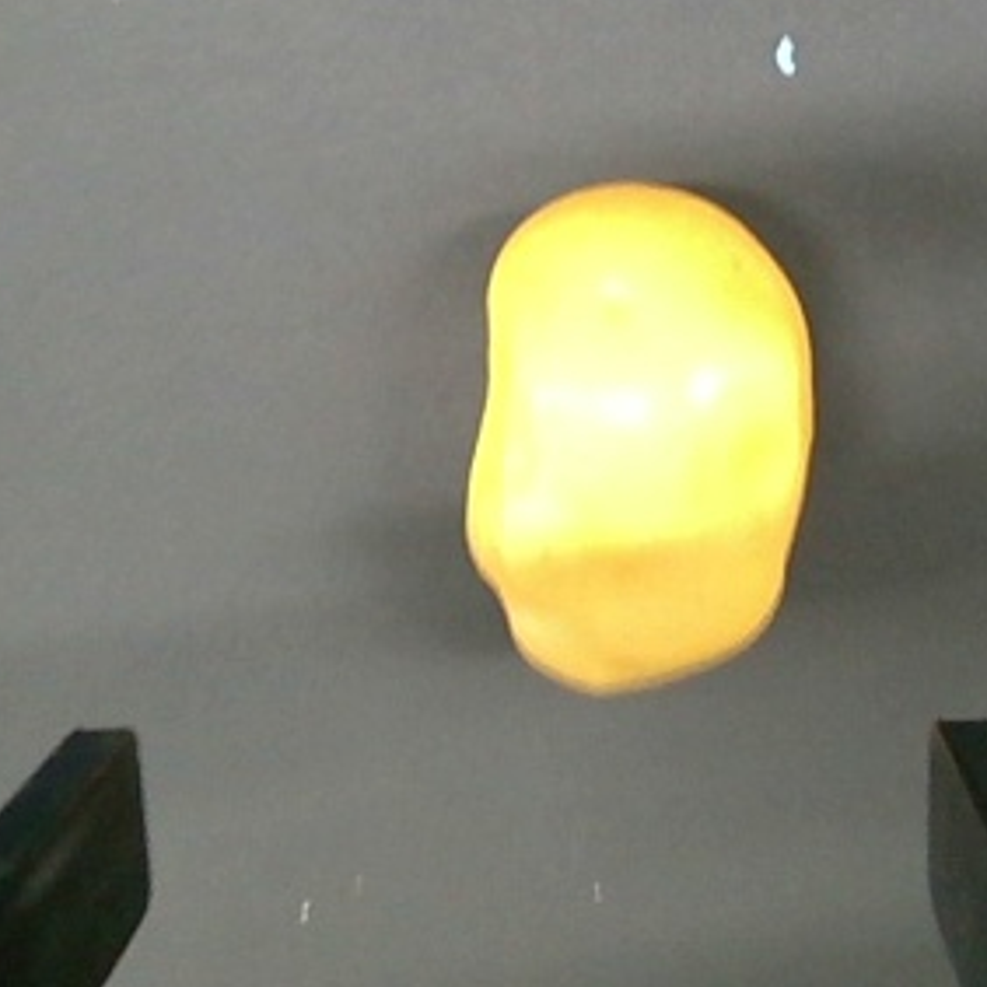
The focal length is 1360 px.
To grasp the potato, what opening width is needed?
Close to 58 mm.

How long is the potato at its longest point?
Maybe 91 mm.

